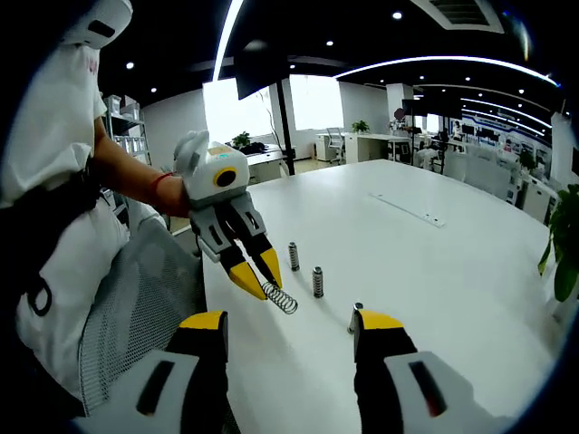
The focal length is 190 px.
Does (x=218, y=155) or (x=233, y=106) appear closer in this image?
(x=218, y=155)

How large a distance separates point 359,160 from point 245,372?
4173 mm

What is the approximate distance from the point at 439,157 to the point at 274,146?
11.269 ft

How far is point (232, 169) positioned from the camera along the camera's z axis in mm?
194

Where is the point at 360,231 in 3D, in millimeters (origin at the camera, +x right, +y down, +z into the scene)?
(173, 35, 445)

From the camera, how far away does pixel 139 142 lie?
83.66 inches

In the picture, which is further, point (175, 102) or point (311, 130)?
point (311, 130)

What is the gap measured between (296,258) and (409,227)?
1.018ft

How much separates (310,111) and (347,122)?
4.165 feet

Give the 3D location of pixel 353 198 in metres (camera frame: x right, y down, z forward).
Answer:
(0.220, -0.063, 0.628)

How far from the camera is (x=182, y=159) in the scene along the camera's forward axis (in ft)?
0.57

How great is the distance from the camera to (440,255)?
1.020ft

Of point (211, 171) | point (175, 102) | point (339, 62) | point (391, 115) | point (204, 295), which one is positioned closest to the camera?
point (211, 171)

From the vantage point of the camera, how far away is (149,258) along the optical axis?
0.28 metres

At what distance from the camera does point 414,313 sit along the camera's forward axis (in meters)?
0.22

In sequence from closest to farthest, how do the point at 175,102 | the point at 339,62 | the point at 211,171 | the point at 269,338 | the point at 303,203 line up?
1. the point at 211,171
2. the point at 269,338
3. the point at 303,203
4. the point at 175,102
5. the point at 339,62

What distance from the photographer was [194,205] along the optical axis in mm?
204

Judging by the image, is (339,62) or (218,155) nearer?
(218,155)

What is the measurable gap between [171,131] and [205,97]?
114.9cm

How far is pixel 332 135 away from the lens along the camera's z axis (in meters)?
4.36

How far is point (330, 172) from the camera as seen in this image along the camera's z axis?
0.98m

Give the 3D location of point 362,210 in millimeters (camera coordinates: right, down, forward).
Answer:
(219, -20, 542)

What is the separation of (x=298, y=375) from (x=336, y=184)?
0.72 m
